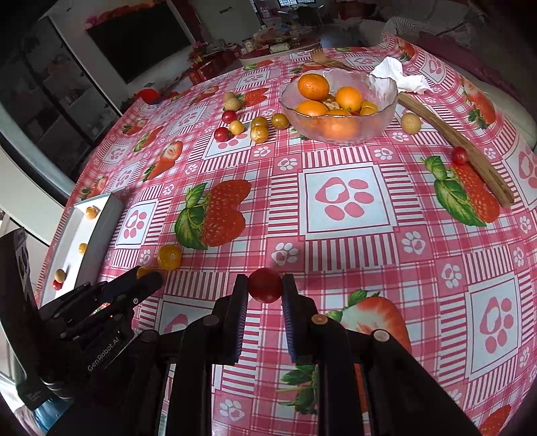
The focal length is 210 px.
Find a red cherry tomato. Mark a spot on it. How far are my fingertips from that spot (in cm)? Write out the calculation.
Where the fingertips would meet: pixel (264, 285), depth ≈ 12.9 cm
Red cherry tomato: pixel (264, 285), depth ≈ 10.9 cm
Forward = object depth - fingertip depth = 10.9 - 12.9 = -2.0 cm
Right of the fingertips ≈ 0.0 cm
Down from the fingertips ≈ -0.6 cm
Distance = sqrt(forward^2 + right^2 + down^2) = sqrt((-2.0)^2 + 0.0^2 + (-0.6)^2) = 2.1 cm
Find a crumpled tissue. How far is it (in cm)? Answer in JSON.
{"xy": [399, 79], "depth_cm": 17.7}
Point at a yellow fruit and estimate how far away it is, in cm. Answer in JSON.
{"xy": [411, 123], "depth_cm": 15.2}
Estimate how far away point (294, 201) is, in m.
0.17
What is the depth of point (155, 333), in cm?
6.2
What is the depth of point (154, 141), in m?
0.37
